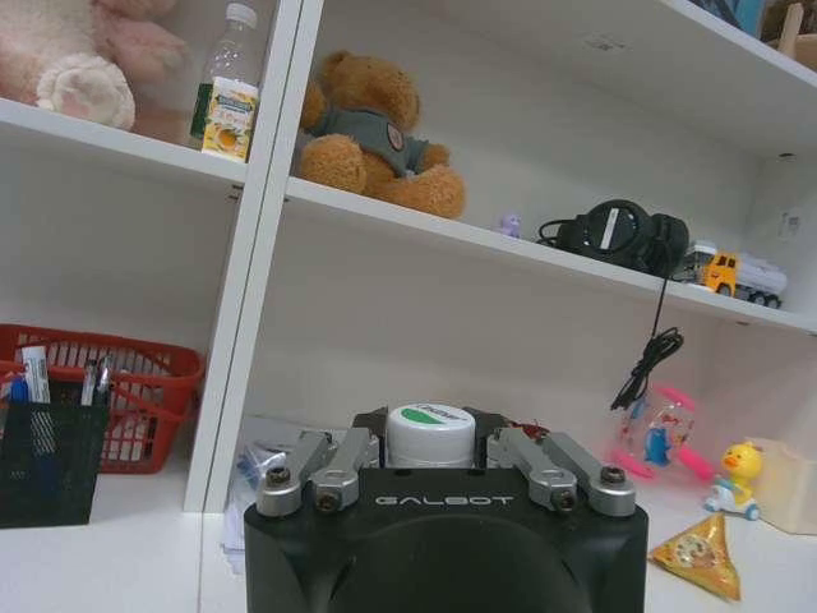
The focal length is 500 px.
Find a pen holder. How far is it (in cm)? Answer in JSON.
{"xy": [52, 441], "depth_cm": 41.7}
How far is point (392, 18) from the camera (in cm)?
73.1
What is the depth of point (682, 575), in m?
0.569
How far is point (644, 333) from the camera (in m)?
0.985
